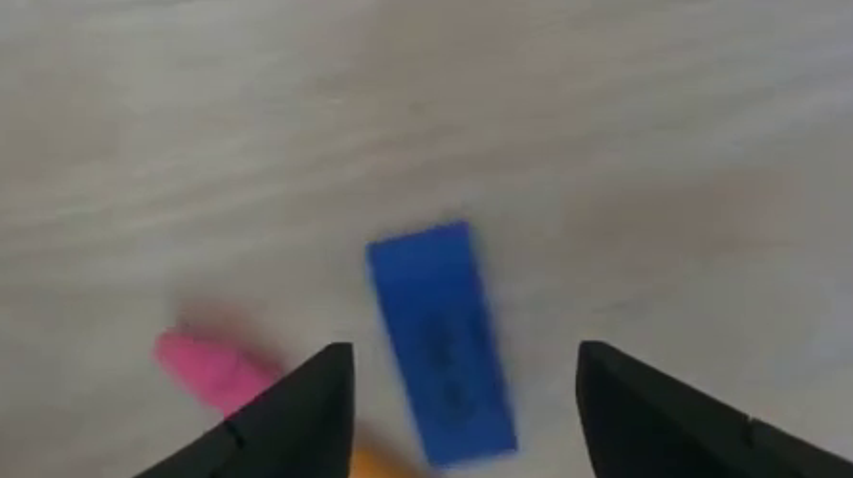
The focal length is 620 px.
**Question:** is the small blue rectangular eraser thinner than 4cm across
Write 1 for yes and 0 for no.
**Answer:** 1

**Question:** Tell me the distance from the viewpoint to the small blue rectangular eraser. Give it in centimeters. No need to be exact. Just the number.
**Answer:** 12

